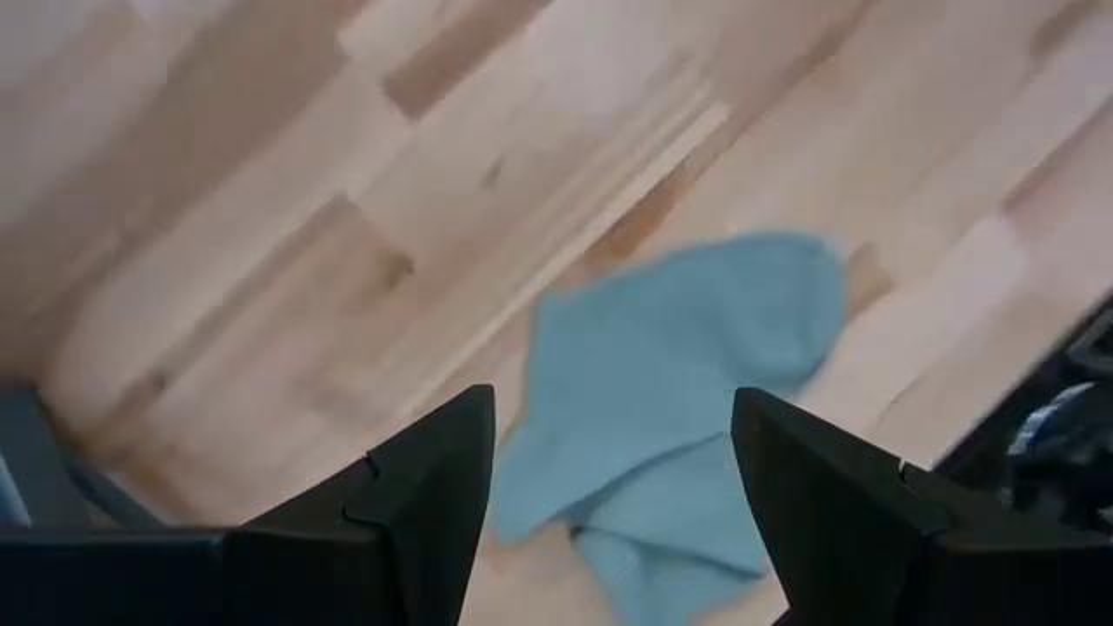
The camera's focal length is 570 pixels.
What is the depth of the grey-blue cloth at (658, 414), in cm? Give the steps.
Real size ~ 17.3 cm
Opposite edges: (605, 582), (713, 245)
Size in pixels = sqrt((713 - 605)**2 + (582 - 245)**2) = 354 px
Depth = focal length * real size / size in pixels = 570 * 17.3 / 354 = 27.9 cm
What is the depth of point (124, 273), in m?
0.224
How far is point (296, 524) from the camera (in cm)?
5.7
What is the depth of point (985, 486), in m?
0.321
